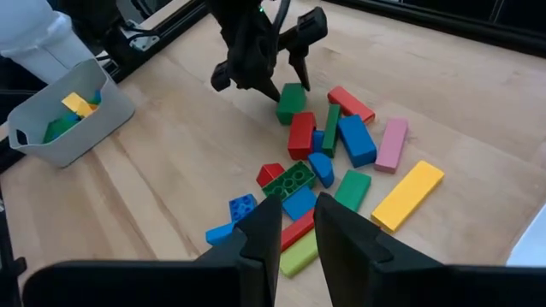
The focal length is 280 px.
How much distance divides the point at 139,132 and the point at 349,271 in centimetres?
52.8

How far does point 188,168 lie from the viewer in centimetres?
43.4

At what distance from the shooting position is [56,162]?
0.51 m

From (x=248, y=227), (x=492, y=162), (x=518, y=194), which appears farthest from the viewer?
(x=492, y=162)

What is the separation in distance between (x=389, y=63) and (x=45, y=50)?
2.092ft

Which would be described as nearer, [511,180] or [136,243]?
[511,180]

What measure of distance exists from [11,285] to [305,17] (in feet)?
1.87

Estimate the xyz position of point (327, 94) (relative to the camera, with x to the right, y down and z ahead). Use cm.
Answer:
(8.6, -9.3, 43.6)

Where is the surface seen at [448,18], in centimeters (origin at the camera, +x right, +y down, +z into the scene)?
(27.3, -21.1, 42.6)

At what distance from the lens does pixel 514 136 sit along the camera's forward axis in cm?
31.7

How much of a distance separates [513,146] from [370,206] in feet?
0.57

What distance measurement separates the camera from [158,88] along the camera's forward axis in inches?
22.80

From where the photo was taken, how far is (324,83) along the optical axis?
17.73 inches

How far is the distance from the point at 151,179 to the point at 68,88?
1.013 ft

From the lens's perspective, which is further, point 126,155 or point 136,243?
point 126,155

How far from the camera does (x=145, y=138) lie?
19.82 inches

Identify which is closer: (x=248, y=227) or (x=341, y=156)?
(x=248, y=227)

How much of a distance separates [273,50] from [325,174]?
0.17m

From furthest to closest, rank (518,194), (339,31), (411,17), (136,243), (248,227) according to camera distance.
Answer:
(339,31) > (411,17) > (136,243) > (518,194) > (248,227)

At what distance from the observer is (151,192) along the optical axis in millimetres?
429

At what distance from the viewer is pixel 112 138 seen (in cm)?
53.2

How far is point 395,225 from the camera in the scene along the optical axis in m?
0.29

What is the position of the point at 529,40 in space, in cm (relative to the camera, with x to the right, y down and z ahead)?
(33.9, -14.9, 36.2)
